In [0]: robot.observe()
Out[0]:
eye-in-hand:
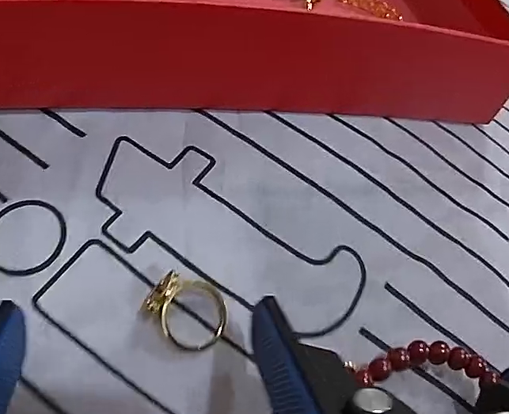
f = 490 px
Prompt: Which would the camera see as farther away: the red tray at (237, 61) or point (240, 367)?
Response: red tray at (237, 61)

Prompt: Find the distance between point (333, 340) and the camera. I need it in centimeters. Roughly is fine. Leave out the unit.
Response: 15

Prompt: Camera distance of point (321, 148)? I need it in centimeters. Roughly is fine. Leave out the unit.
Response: 19

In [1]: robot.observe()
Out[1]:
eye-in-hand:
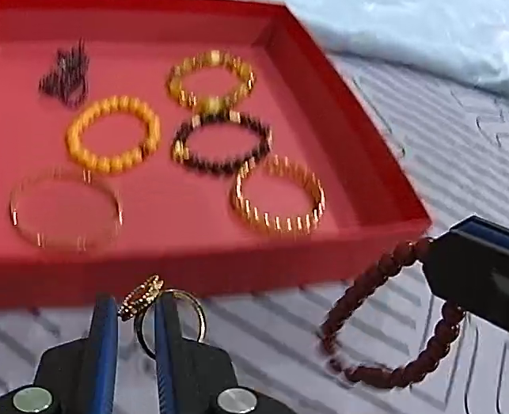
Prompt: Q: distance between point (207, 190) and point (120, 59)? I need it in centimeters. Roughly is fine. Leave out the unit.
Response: 14

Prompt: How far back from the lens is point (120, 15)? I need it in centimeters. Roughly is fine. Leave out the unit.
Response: 35

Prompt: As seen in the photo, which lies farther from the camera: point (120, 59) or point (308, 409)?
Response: point (120, 59)

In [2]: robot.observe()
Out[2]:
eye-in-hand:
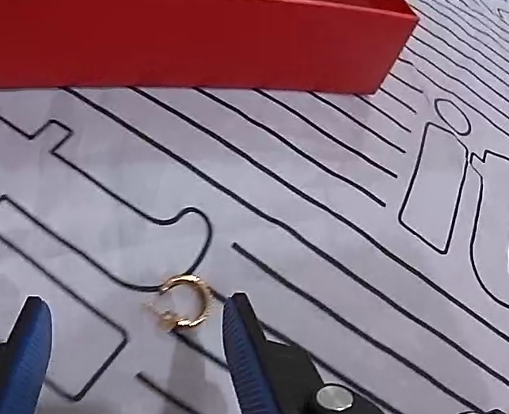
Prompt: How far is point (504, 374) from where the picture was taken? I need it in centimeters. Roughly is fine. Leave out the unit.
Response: 18

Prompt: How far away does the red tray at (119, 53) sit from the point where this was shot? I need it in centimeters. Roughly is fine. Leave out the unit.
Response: 17

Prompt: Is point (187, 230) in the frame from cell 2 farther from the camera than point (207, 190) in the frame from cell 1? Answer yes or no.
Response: No.

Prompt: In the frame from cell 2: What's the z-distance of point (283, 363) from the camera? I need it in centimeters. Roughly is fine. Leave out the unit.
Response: 9

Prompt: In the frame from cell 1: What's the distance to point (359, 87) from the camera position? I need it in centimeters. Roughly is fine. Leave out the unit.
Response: 42

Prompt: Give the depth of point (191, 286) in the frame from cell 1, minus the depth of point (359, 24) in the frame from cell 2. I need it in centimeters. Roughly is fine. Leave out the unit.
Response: 4

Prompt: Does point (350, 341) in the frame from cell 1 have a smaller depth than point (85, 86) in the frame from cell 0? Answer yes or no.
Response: No.

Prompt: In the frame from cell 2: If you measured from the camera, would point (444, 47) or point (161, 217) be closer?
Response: point (161, 217)

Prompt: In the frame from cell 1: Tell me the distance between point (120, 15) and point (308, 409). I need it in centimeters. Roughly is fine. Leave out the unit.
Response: 31

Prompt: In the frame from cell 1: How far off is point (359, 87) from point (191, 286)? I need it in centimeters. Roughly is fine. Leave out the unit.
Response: 27

